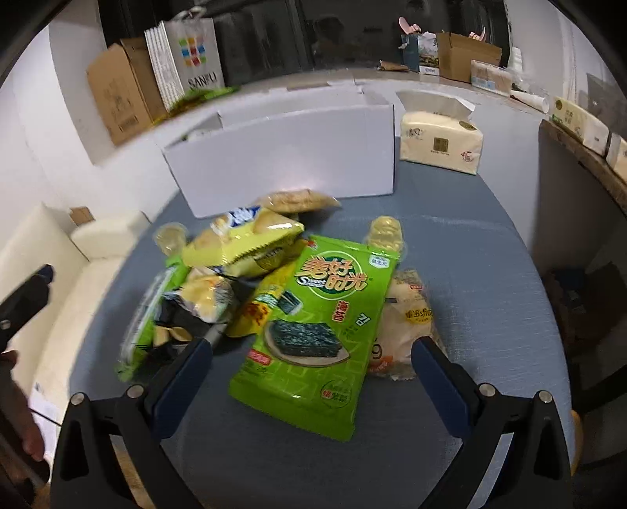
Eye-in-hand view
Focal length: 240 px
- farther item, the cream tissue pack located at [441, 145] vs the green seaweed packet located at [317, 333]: the cream tissue pack
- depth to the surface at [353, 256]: 18.5 centimeters
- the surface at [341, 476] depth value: 11.6 centimeters
